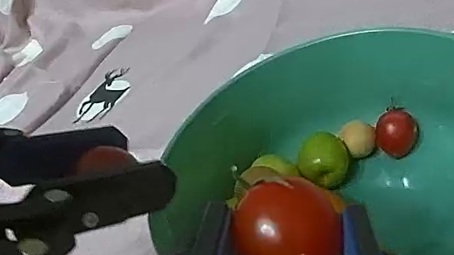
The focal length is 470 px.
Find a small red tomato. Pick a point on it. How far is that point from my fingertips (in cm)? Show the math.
Where the fingertips would meet: at (295, 229), depth ≈ 12.9 cm
Small red tomato: at (396, 130), depth ≈ 30.4 cm
Forward = object depth - fingertip depth = 30.4 - 12.9 = 17.5 cm
Right of the fingertips ≈ 6.8 cm
Down from the fingertips ≈ -1.7 cm
Distance = √(forward² + right² + down²) = √(17.5² + 6.8² + (-1.7)²) = 18.9 cm
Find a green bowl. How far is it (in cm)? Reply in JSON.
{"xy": [442, 206], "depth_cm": 26.8}
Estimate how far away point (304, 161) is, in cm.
29.9
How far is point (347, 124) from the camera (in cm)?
31.9
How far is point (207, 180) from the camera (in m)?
0.288
